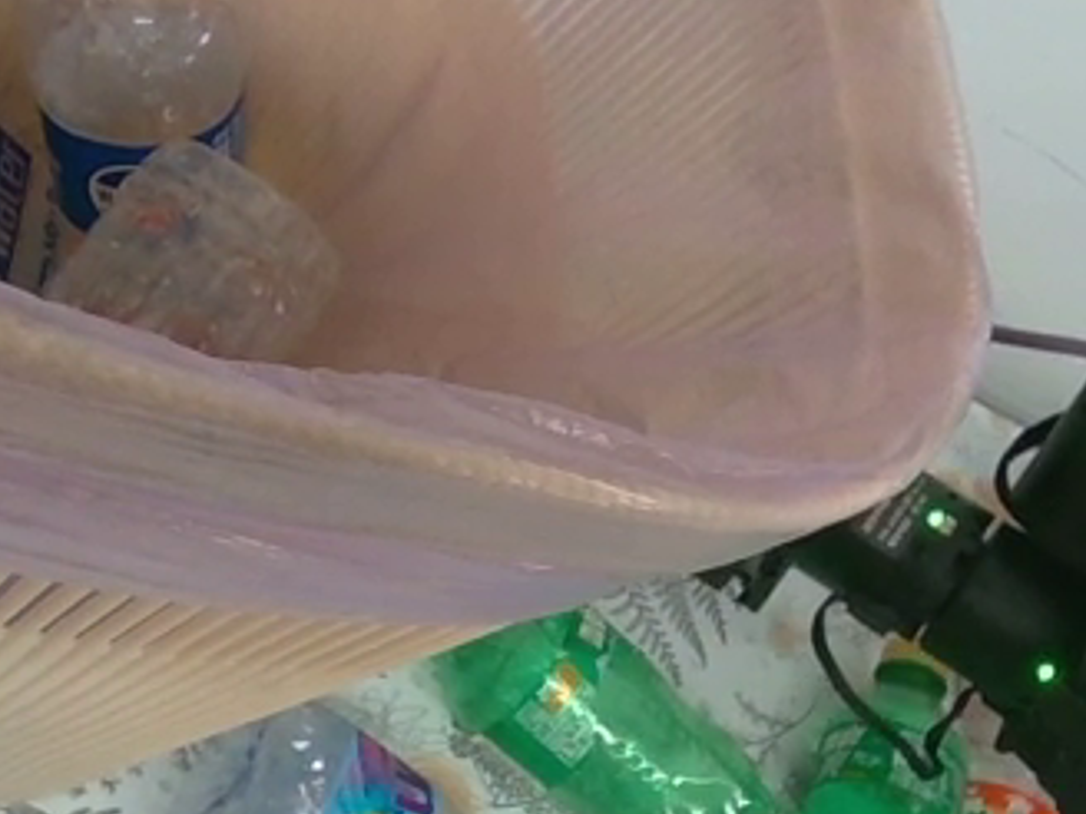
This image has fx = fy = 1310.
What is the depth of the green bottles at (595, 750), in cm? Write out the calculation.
True size ≈ 5.7 cm
Edge pixels: (557, 797), (661, 672)
Apparent size = √((661 - 557)² + (797 - 672)²) = 163 px
Distance from the camera = focal length · true size / apparent size = 1310 · 5.7 / 163 = 45.8 cm
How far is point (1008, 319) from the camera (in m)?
0.800
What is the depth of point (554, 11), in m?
0.313
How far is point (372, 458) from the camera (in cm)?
12.7
